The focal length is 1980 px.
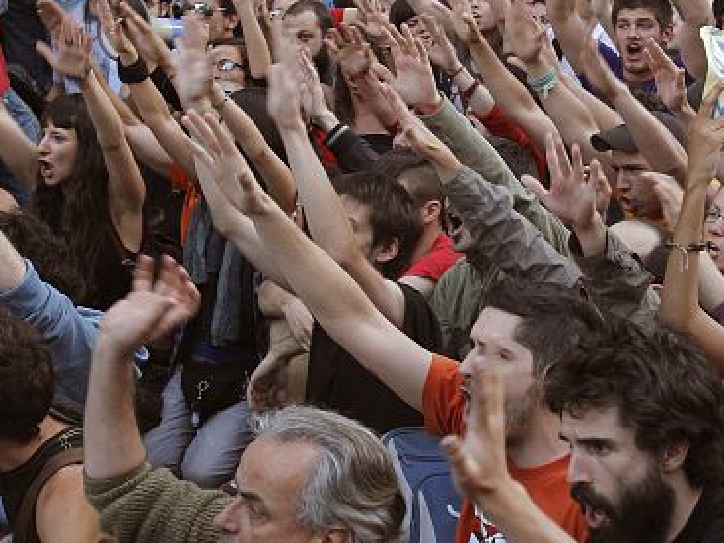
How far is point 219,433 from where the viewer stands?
19.7ft

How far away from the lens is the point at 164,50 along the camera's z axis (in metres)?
6.45

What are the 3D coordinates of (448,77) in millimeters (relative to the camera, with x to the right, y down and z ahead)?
(335, -745, 7636)

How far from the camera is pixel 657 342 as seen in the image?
365cm

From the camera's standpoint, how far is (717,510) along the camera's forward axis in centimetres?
348

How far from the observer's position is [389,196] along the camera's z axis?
213 inches

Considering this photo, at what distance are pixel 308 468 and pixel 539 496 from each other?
61cm

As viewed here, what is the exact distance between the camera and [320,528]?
335 centimetres

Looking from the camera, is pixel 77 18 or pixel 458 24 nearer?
pixel 458 24

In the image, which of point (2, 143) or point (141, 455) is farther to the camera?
point (2, 143)

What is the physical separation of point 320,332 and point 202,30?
125 cm

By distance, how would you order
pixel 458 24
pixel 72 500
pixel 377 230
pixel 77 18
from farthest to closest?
pixel 77 18, pixel 458 24, pixel 377 230, pixel 72 500

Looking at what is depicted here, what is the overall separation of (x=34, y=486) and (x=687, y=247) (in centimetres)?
156

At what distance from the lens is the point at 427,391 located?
4.18 meters

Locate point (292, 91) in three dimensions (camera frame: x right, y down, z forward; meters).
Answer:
(-0.17, -0.43, 4.77)

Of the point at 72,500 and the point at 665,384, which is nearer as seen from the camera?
the point at 665,384

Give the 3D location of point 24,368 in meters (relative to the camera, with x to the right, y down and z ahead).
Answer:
(-0.76, 0.22, 4.49)

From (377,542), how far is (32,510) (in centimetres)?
134

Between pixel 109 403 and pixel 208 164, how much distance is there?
1.09m

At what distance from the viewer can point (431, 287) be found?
5.37m

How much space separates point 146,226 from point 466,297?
1.93 meters

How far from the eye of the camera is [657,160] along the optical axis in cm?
585

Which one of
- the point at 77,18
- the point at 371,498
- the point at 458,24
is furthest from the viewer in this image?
the point at 77,18
